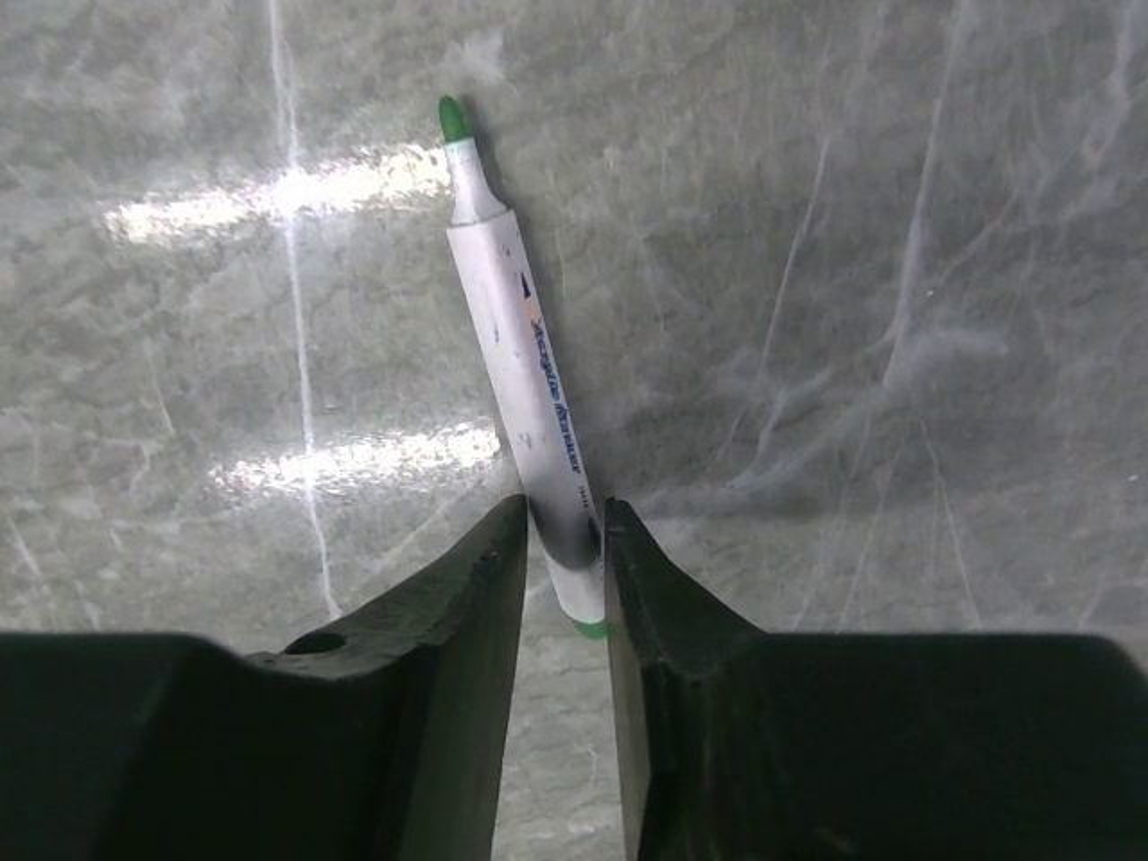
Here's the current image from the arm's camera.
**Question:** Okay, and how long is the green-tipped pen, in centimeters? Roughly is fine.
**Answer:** 12 cm.

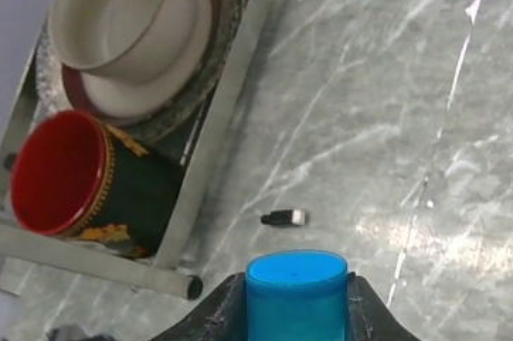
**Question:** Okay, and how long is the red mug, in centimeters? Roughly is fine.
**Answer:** 13 cm.

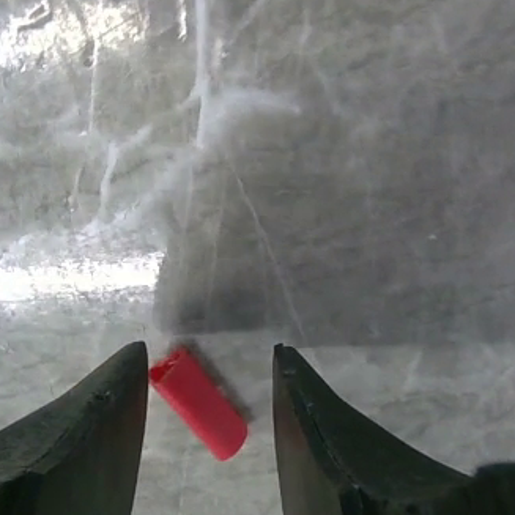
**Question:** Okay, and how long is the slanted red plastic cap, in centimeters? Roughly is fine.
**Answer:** 3 cm.

